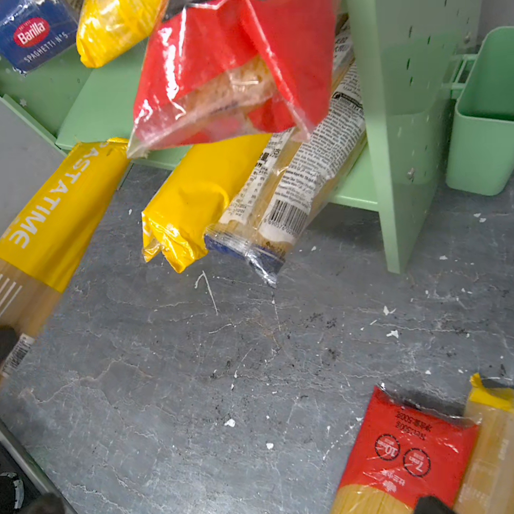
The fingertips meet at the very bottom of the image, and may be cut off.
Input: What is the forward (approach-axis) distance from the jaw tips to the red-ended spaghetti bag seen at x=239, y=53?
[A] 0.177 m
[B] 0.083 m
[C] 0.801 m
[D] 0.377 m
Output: B
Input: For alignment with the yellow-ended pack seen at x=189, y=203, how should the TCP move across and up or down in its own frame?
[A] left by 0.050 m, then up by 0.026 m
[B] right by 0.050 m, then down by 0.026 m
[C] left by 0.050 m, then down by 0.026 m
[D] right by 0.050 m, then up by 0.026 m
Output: A
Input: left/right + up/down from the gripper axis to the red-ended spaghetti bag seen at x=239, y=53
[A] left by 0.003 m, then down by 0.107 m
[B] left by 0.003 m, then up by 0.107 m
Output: B
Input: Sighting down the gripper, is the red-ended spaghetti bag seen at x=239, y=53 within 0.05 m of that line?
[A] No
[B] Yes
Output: A
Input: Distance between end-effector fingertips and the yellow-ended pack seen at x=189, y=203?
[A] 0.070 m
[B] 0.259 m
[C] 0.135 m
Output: B
